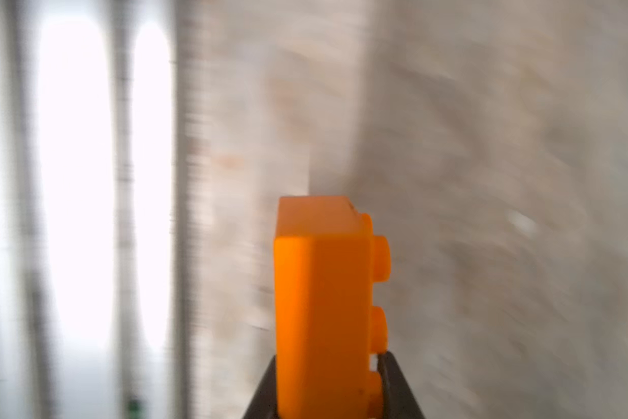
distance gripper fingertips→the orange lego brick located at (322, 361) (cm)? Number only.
3.8
